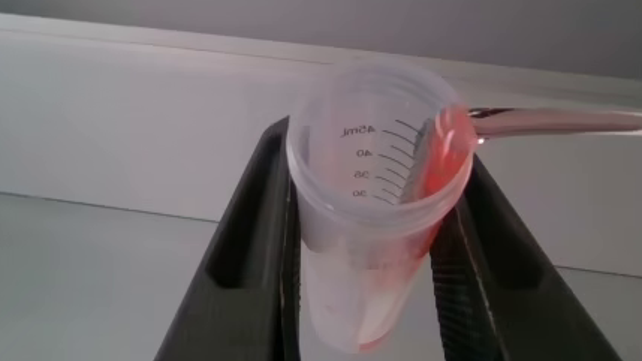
farthest of the spot at (552, 199) and the spot at (552, 74)	The spot at (552, 199)
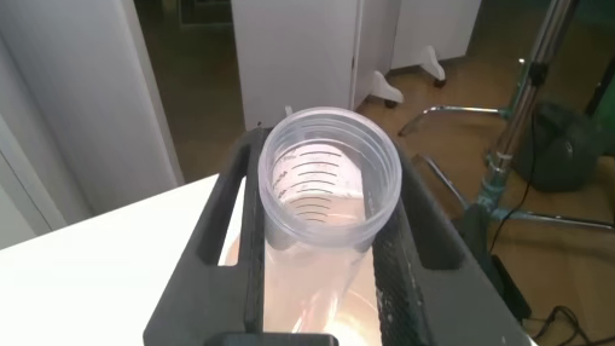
farthest of the spot at (540, 243) and the spot at (285, 73)	The spot at (285, 73)
